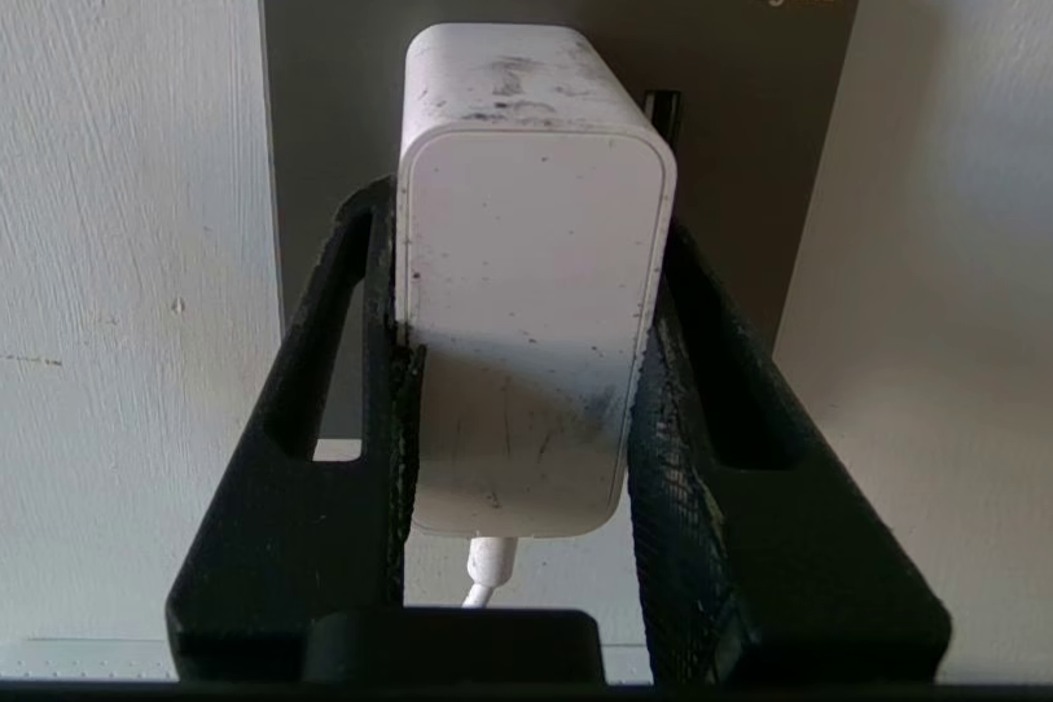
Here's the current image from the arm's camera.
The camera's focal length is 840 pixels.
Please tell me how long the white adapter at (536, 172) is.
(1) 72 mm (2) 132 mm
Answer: 1
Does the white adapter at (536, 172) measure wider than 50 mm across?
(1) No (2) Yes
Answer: 1
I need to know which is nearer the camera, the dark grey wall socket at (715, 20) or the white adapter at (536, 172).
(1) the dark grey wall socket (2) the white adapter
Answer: 2
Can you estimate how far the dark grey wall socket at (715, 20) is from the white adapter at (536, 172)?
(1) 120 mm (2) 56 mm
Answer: 2
